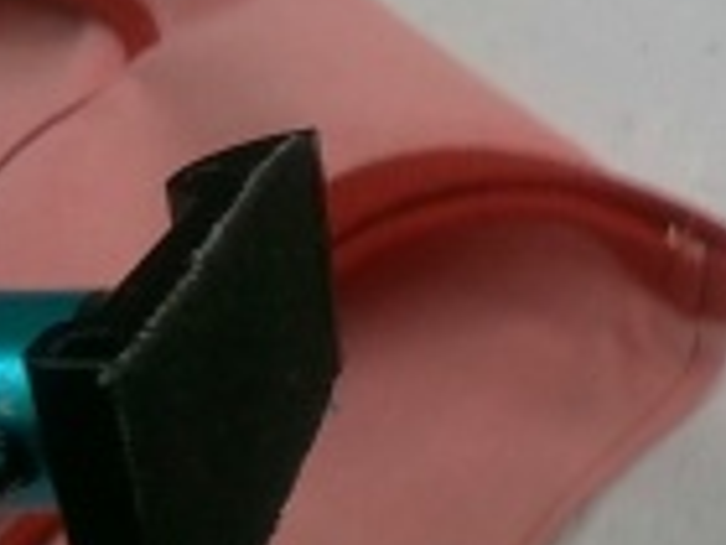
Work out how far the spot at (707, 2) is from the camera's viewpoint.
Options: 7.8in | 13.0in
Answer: 7.8in
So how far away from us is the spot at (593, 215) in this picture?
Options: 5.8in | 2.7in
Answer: 5.8in
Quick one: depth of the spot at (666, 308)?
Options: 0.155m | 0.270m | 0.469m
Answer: 0.155m
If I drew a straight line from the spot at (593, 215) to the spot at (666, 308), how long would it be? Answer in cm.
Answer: 2.0cm
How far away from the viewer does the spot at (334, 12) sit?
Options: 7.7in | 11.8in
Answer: 7.7in
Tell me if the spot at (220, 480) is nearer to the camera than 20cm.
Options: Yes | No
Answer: Yes
